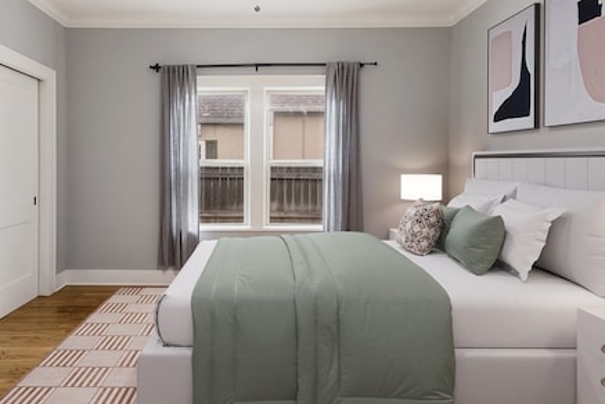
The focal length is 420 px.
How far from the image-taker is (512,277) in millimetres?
2435

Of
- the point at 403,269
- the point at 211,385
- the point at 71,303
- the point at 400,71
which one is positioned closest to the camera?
the point at 211,385

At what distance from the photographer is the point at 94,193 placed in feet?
13.3

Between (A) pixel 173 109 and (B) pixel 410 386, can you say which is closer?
(B) pixel 410 386

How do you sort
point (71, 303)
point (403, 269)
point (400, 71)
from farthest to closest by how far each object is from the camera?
1. point (400, 71)
2. point (71, 303)
3. point (403, 269)

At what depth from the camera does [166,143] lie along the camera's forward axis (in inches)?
158

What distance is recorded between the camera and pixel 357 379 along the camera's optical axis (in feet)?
6.43

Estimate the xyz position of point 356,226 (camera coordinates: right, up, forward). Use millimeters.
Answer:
(512, -224, 4278)

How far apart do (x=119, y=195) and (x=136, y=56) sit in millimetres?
1434

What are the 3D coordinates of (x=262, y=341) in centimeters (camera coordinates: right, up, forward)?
(-19, -61, 191)

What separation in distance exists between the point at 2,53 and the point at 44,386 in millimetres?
2371

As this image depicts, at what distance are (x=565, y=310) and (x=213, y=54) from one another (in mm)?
3483

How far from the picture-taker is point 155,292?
13.0 ft

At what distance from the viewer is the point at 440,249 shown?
3.05 meters

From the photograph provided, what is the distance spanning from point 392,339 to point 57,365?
202cm

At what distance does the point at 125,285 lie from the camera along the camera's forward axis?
414cm

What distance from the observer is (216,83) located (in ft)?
13.6

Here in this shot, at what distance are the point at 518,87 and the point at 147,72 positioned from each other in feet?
10.7

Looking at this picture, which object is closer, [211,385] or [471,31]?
[211,385]

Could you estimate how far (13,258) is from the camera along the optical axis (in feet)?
10.9

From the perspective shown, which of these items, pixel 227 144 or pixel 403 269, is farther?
pixel 227 144

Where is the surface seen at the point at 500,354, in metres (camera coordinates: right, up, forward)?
(0.90, -0.70, 2.13)

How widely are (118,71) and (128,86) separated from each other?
0.18 meters
